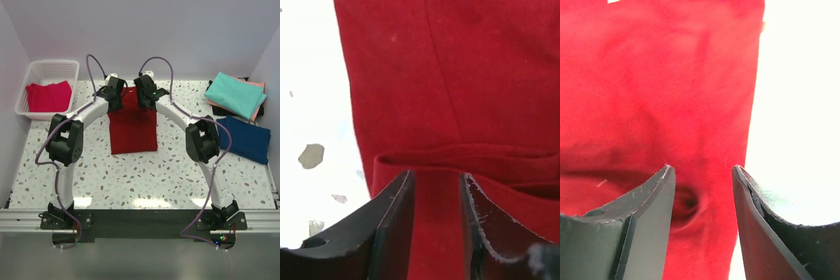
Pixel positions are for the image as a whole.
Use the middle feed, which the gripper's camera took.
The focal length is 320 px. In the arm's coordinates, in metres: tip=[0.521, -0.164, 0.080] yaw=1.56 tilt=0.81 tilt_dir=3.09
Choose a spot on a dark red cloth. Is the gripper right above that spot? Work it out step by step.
Dark red cloth: pixel (513, 50)
Spot straight below the gripper: (436, 163)
Gap right in the picture ~ 0.049 m
Gap up in the picture ~ 0.071 m
Picture right, in the arm's axes = (cos(yaw), sin(yaw)) = (cos(1.56), sin(1.56)) = (0.011, 1.000)
Picture up, in the arm's axes = (-sin(yaw), cos(yaw)) = (-1.000, 0.011)
Move = gap right * picture right + gap up * picture up = 0.049 * (0.011, 1.000) + 0.071 * (-1.000, 0.011) = (-0.070, 0.050) m
Goal = tip + move = (0.521, -0.164) + (-0.070, 0.050) = (0.451, -0.114) m
Length of the move = sqrt((-0.070)**2 + 0.050**2) = 0.086 m
Lined up (within 0.02 m)? 0.086 >= 0.02, so no
